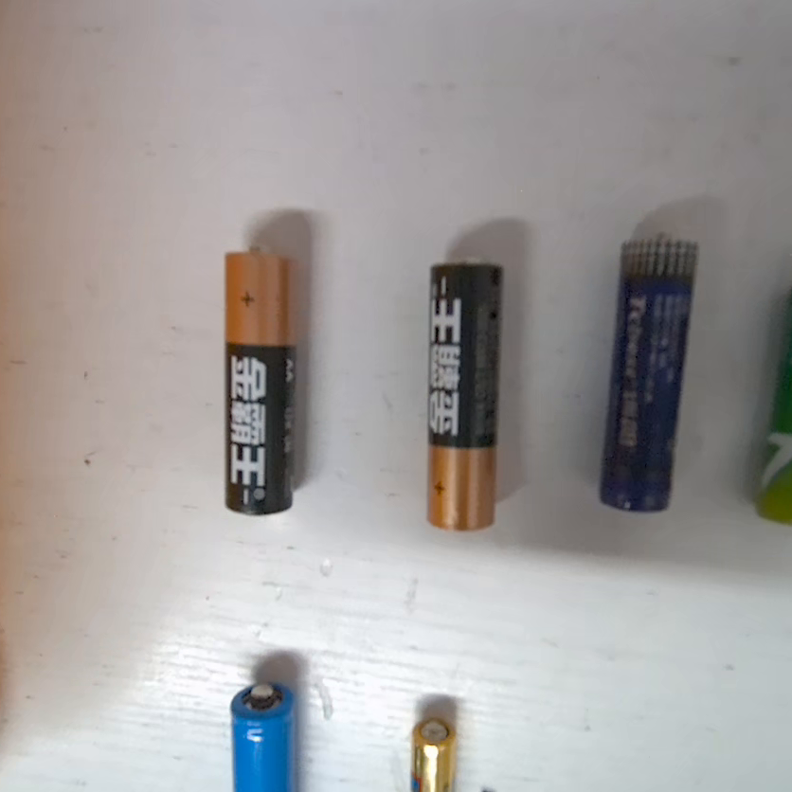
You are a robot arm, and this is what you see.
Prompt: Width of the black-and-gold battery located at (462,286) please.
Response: Around 1.3 cm

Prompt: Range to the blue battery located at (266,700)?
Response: Around 14.0 cm

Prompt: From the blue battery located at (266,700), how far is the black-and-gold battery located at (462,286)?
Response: Around 9.1 cm

